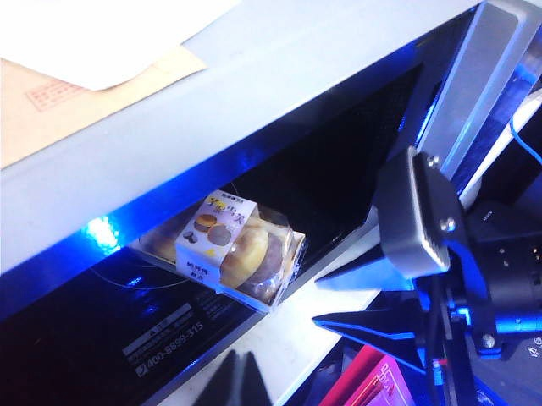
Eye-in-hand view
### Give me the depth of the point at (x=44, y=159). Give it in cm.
13.6 cm.

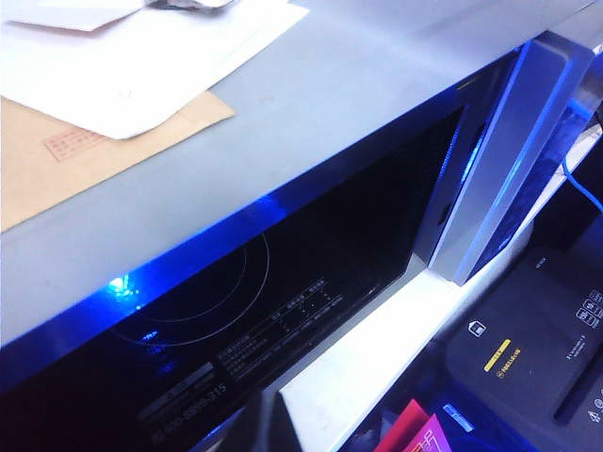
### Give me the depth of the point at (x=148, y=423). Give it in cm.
30.7 cm.

